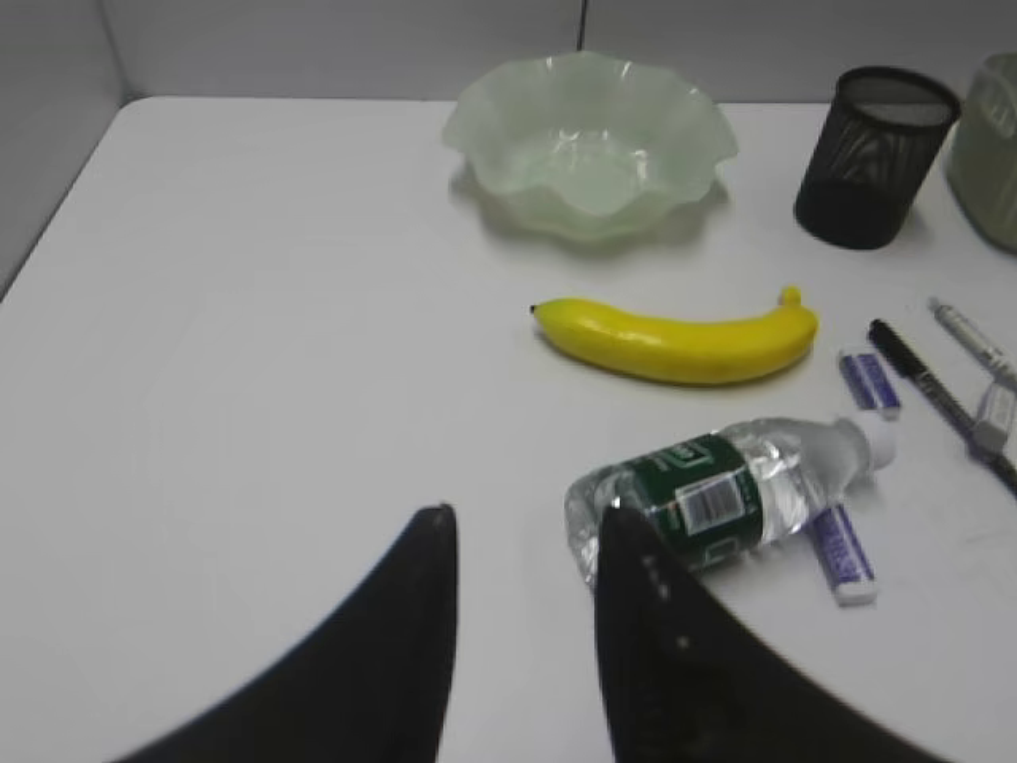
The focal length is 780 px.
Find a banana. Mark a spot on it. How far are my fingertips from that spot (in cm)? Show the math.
Where the fingertips would meet: pixel (522, 559), depth ≈ 12.0 cm
Banana: pixel (638, 345), depth ≈ 46.4 cm
Ahead = object depth − fingertip depth = 46.4 − 12.0 = 34.4 cm
Right of the fingertips ≈ 7.5 cm
Down from the fingertips ≈ -3.6 cm
Distance = √(ahead² + right² + down²) = √(34.4² + 7.5² + (-3.6)²) = 35.4 cm
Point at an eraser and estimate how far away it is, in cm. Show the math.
Location: (835, 541)
Edges: (823, 566), (862, 549)
Size in the image = √((862 − 823)² + (566 − 549)²) = 43 px
Physical size ≈ 2.1 cm
Distance from the camera = focal length × physical size / size in the image = 780 × 2.1 / 43 = 38.1 cm
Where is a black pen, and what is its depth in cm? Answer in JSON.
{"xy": [884, 337], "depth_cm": 50.5}
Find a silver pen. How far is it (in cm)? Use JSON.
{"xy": [951, 318], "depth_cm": 52.1}
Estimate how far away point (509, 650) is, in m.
0.364
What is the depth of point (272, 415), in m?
0.452
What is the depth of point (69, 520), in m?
0.401
